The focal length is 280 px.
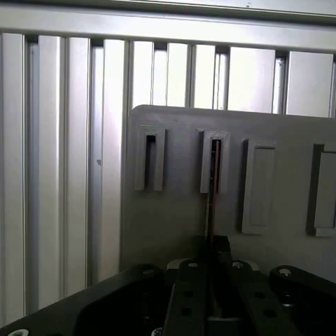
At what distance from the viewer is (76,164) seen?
18.1cm

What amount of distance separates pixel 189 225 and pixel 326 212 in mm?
87

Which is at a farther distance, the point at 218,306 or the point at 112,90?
the point at 112,90

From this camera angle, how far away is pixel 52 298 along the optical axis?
18.7cm

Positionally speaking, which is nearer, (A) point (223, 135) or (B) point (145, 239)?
(A) point (223, 135)

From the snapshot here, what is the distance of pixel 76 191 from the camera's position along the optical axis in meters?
0.182

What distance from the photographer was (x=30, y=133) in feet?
0.595

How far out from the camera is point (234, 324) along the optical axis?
81 mm

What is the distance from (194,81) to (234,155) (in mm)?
54

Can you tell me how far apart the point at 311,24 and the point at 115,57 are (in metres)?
0.131

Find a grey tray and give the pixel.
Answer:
(173, 230)

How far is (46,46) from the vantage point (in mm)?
177

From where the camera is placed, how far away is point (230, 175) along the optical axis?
0.170 meters

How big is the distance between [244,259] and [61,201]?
0.124 meters

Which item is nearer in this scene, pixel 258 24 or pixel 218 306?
pixel 218 306

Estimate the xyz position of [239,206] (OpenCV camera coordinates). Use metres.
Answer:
(0.046, 0.025, 0.172)

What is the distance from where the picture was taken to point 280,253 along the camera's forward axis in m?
0.175

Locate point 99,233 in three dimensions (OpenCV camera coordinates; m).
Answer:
(-0.045, 0.043, 0.185)
